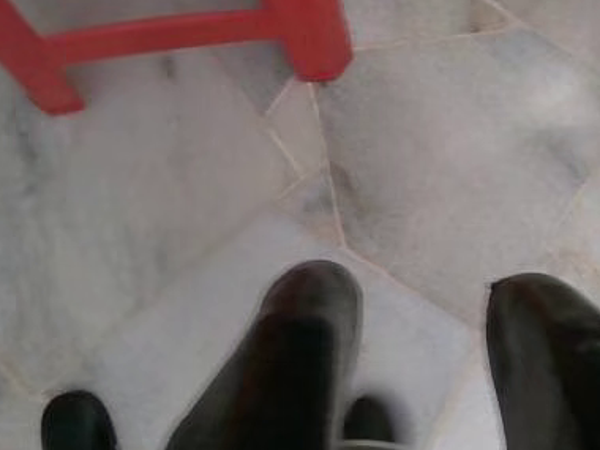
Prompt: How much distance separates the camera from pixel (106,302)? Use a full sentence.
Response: Relative to the camera, pixel (106,302) sits at a depth of 69.6 centimetres.

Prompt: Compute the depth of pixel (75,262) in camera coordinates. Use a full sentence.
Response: Relative to the camera, pixel (75,262) sits at a depth of 70.4 centimetres.

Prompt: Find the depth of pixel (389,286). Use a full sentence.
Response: The range from the camera to pixel (389,286) is 66.8 centimetres.

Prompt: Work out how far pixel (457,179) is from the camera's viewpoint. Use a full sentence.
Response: Pixel (457,179) appears at a camera distance of 67.6 centimetres.

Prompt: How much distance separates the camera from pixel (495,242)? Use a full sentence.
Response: The distance from the camera to pixel (495,242) comes out to 66.3 centimetres.

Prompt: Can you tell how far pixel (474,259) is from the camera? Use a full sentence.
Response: Along the camera's viewing axis, pixel (474,259) is 66.3 centimetres out.

